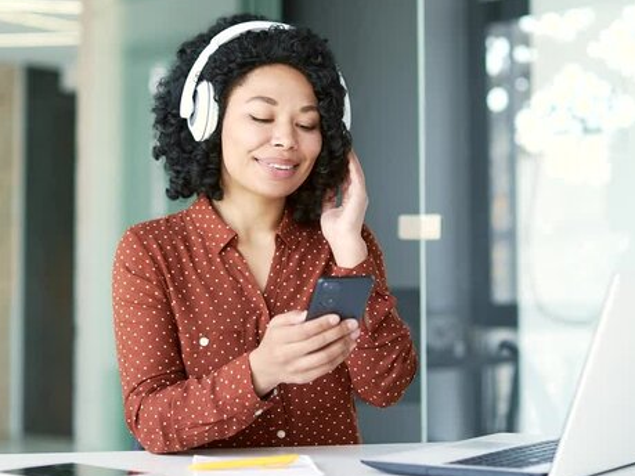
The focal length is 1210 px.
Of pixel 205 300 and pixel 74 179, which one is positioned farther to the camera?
pixel 74 179

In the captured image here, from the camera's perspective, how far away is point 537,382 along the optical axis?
4045 millimetres

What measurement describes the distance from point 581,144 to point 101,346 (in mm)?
1904

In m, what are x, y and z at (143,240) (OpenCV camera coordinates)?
(-0.30, 0.00, 2.09)

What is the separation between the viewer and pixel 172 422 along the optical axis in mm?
1816

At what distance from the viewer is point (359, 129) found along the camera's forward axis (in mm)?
4833

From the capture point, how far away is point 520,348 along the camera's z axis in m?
4.10

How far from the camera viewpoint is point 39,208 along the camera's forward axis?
14.6 ft

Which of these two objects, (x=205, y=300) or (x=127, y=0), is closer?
(x=205, y=300)

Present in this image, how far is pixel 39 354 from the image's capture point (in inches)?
175

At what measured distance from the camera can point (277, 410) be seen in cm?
210

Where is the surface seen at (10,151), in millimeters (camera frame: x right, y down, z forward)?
(-1109, -312, 4402)

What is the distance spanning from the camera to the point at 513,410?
13.5ft

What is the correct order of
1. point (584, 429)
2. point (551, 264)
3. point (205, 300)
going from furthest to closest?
point (551, 264) > point (205, 300) > point (584, 429)

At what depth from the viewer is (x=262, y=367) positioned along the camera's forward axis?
1727 mm

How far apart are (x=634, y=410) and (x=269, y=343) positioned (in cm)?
50

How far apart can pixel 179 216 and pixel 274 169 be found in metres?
0.23

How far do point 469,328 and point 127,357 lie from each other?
244 centimetres

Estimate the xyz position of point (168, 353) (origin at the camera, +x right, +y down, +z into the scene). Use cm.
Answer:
(-24, 19, 198)

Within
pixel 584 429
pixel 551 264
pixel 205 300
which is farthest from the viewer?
pixel 551 264

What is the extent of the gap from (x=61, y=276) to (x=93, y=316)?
19 cm

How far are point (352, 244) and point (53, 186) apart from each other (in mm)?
2524

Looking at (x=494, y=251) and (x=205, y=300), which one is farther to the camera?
(x=494, y=251)
